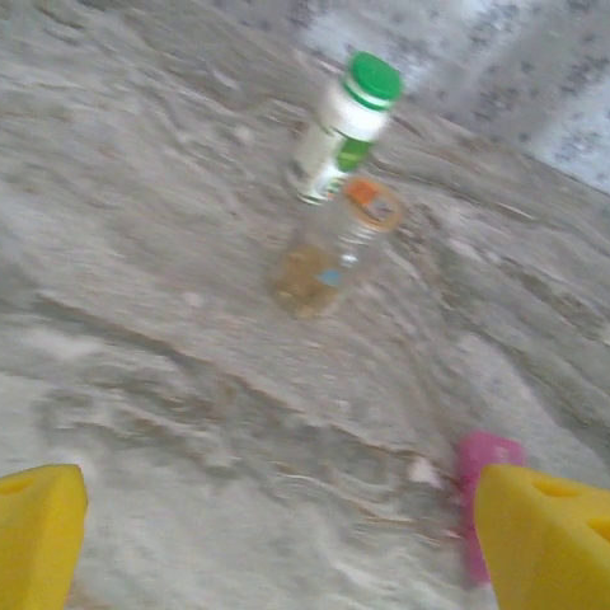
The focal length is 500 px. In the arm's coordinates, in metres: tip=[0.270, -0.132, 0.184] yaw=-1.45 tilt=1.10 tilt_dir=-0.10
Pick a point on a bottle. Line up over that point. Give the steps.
Bottle: pixel (352, 113)
Spot straight below the gripper: (128, 583)
Offset right in the image ~ 0.085 m
Offset up in the image ~ 0.268 m
Image right, in the arm's axes = (cos(yaw), sin(yaw)) = (cos(-1.45), sin(-1.45)) = (0.121, -0.993)
Image up, in the arm's axes = (-sin(yaw), cos(yaw)) = (0.993, 0.121)
Move = offset right * image right + offset up * image up = 0.085 * (0.121, -0.993) + 0.268 * (0.993, 0.121) = (0.276, -0.052) m
Goal = tip + move = (0.270, -0.132) + (0.276, -0.052) = (0.546, -0.184) m
Length of the move = sqrt(0.276**2 + (-0.052)**2) = 0.281 m
Lined up already (within 0.02 m)? 0.281 >= 0.02, so no
